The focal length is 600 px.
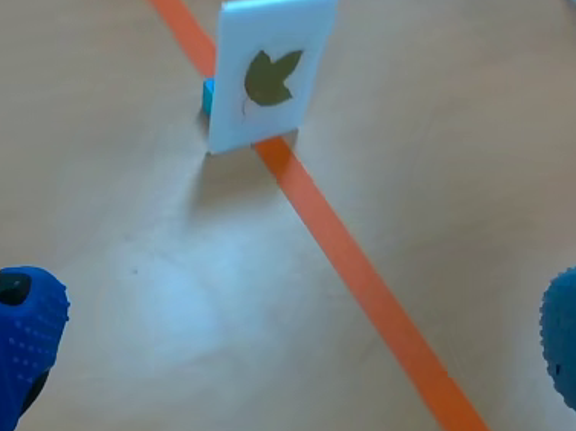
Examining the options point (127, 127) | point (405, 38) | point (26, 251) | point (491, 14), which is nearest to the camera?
point (26, 251)

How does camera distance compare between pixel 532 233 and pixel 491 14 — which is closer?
pixel 532 233

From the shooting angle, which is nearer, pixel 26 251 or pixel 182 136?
pixel 26 251

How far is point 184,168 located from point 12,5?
162 millimetres

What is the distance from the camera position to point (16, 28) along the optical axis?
1.200 ft

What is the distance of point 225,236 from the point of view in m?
0.31

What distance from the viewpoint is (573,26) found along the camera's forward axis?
48.9cm

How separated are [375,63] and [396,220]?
0.416 feet

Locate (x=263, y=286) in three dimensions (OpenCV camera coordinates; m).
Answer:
(-0.012, 0.036, 0.301)

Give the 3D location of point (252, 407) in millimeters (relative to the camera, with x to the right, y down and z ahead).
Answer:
(-16, 86, 265)

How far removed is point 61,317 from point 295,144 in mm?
263

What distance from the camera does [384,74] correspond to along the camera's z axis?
410 millimetres

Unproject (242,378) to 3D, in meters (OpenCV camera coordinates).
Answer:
(-0.021, 0.075, 0.271)

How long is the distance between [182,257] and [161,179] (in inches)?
1.96

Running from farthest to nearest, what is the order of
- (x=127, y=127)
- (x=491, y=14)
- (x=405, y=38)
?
(x=491, y=14) → (x=405, y=38) → (x=127, y=127)

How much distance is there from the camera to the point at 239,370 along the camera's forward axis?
0.27m

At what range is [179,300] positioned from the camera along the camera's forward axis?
28.7cm

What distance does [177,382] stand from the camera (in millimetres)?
264

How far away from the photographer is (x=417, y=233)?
34.1 centimetres

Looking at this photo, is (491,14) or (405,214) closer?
(405,214)

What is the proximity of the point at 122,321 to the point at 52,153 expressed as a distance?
106mm

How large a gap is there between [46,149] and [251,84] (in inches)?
4.52

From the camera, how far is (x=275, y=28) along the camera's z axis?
298 mm
